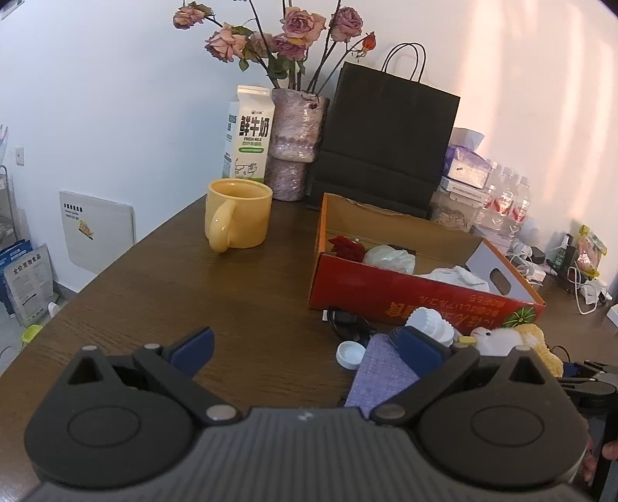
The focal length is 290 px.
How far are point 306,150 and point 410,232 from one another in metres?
0.269

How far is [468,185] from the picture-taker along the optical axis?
53.0 centimetres

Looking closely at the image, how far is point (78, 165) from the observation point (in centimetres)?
75.7

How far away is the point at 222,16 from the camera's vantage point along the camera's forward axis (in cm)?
52.3

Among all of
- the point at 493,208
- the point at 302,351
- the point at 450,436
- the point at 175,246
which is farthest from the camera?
the point at 493,208

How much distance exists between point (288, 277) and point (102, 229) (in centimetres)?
87.4

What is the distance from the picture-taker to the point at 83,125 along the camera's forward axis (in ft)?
2.261

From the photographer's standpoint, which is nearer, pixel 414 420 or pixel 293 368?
pixel 414 420

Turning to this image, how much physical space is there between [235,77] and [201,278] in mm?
554

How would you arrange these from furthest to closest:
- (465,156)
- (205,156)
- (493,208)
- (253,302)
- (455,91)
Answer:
(205,156), (493,208), (455,91), (465,156), (253,302)

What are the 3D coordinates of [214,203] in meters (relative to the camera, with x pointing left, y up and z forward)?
(0.125, 0.073, 0.372)

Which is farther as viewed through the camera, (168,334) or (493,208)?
(493,208)

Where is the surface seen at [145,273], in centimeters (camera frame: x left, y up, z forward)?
(19.6, -1.9, 31.2)

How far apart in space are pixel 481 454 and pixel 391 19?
779 millimetres

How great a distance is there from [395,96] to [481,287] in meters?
0.404

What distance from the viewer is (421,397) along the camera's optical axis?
0.064m

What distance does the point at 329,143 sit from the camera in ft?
1.840

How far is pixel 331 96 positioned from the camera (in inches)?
23.07

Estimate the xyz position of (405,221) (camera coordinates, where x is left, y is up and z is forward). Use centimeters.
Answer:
(-17.7, 6.4, 49.5)

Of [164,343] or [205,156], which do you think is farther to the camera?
[205,156]

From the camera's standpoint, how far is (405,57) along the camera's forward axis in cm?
53.8

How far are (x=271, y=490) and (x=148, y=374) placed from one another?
5.6cm

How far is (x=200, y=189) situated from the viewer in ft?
2.479
